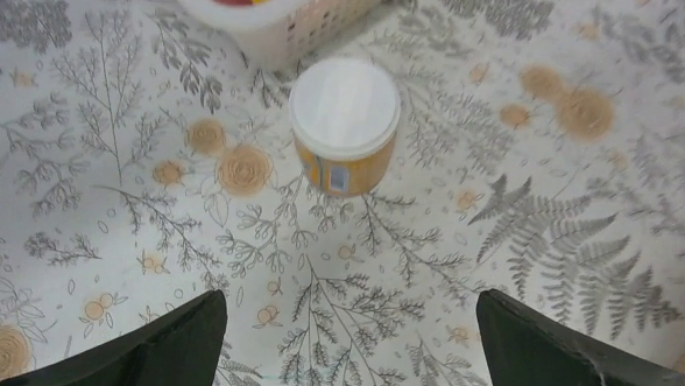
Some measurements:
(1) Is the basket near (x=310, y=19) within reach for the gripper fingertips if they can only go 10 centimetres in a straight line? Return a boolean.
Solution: false
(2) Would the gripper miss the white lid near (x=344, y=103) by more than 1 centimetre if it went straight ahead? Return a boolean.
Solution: true
